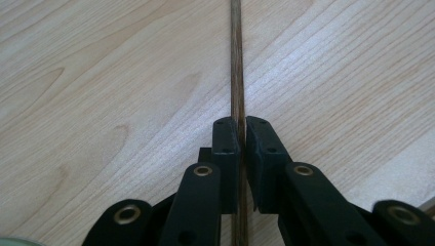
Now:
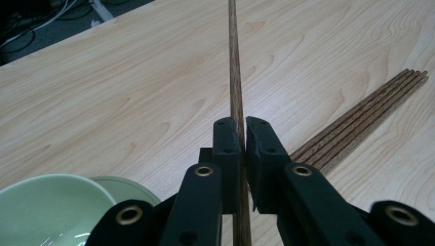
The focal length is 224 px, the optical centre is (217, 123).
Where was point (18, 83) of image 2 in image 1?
out of view
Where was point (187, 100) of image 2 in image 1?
[165, 76]
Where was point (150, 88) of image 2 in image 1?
[99, 48]
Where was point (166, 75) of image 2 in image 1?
[131, 17]
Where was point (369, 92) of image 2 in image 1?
out of view
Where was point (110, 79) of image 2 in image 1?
[33, 28]
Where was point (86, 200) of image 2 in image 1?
out of view
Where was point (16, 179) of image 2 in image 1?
out of view
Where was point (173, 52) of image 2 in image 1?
out of view
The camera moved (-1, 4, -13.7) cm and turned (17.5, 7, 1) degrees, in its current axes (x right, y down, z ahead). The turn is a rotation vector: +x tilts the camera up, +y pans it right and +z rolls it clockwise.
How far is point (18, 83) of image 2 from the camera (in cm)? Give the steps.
Match in image 1: out of view, so can't triangulate
Depth by eye ≈ 29.3 cm
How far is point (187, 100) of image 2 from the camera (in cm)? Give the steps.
Match in image 1: (165, 76)
Lens distortion: small
Corrected for the turn = (165, 76) rotated by (-17.5, -7, -1) degrees = (136, 146)
Disparity in x = 136 − 187 = -51 px
Pixels from centre = 136 − 217 = -81 px
Depth = (focal length × move right − pixels from centre × move ahead) / disparity = (224 × (-1) − (-81) × (-13.7)) / (-51) = (-224 − 1109.7) / (-51) = -1333.7 / (-51) = 26.2 cm
